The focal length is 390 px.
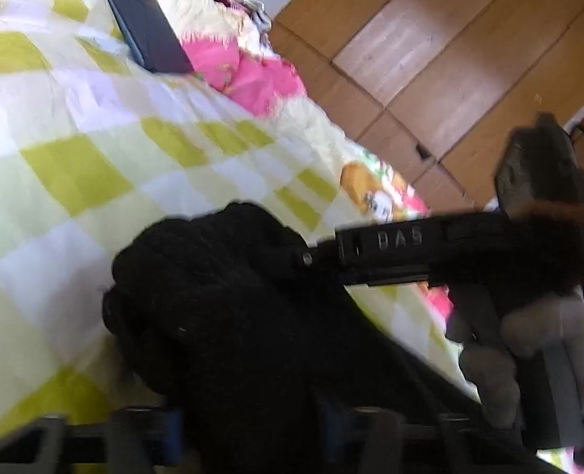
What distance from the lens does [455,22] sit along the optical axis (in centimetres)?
189.0

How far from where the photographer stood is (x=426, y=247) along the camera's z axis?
0.514 ft

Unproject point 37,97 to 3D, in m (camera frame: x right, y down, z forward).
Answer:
(-0.148, -0.091, 0.190)

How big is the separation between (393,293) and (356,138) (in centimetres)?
193.4

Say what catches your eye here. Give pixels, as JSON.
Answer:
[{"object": "black pants", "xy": [230, 333]}]

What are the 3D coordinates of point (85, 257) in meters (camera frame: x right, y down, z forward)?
(-0.093, 0.007, 0.160)

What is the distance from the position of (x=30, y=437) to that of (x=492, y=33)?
2.521 m

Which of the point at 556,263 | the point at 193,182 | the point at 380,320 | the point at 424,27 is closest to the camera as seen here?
the point at 556,263

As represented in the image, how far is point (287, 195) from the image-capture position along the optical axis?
0.400 meters

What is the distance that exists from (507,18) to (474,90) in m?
0.553

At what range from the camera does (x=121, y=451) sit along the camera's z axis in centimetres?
6.8

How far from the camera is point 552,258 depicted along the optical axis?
13.8 centimetres

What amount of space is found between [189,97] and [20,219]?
306 millimetres

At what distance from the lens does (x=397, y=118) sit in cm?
212.8

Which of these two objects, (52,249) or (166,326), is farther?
(52,249)

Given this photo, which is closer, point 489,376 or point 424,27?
point 489,376

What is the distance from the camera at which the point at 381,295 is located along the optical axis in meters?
0.379

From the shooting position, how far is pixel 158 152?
10.32 inches
